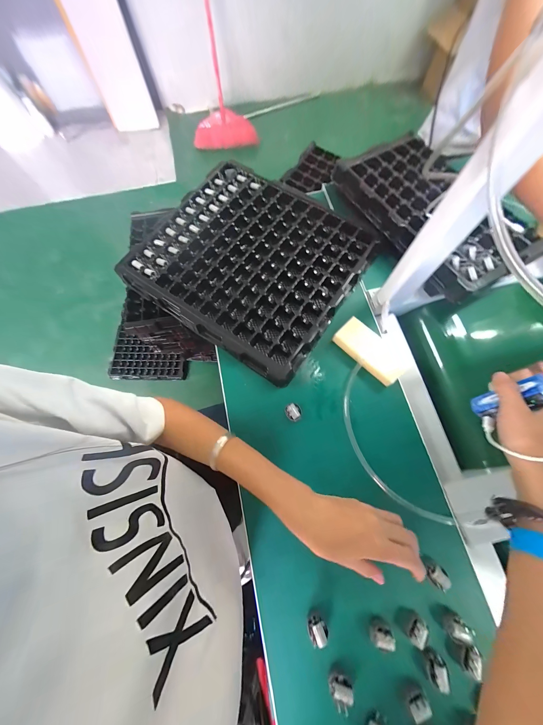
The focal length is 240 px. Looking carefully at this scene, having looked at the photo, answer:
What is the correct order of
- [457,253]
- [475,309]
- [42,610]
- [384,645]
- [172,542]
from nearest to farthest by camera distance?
1. [42,610]
2. [172,542]
3. [384,645]
4. [457,253]
5. [475,309]

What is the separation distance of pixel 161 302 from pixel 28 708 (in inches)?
17.29

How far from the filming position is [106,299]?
4.342 feet

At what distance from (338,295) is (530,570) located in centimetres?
37.6

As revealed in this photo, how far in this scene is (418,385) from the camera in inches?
17.98

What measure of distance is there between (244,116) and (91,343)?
6.279ft

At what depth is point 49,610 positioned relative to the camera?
0.505 ft

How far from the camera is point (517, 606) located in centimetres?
20.2

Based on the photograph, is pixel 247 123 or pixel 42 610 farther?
pixel 247 123

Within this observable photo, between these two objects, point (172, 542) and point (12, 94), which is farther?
point (12, 94)

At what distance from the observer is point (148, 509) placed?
263 millimetres

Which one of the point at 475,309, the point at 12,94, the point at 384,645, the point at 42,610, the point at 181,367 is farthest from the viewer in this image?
the point at 12,94

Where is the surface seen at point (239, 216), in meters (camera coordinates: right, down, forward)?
(-0.065, -0.295, 0.493)

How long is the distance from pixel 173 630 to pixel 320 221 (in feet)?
1.944

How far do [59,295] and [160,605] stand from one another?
179.4 cm

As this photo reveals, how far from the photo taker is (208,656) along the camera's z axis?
7.98 inches

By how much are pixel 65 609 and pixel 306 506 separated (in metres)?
0.211

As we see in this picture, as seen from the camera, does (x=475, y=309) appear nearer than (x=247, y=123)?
Yes

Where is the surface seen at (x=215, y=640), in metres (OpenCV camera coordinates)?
(-0.050, 0.249, 0.218)

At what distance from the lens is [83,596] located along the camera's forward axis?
0.171m

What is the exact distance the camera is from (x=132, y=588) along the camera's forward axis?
19.1 cm

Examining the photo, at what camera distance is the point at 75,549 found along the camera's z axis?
7.47 inches

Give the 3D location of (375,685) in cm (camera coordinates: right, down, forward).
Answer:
(12.7, 39.4, 29.6)
